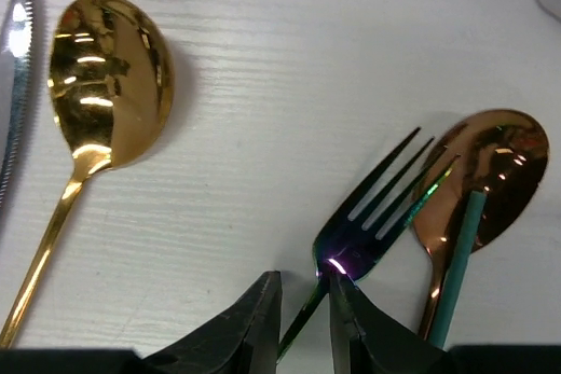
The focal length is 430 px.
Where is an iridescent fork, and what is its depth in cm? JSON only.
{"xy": [346, 246], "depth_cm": 14.7}
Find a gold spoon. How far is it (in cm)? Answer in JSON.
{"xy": [111, 65], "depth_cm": 11.8}
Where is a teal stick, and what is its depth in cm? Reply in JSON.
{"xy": [452, 282], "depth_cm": 14.9}
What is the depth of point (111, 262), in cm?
15.0
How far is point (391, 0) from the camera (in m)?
0.14
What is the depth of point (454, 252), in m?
0.15
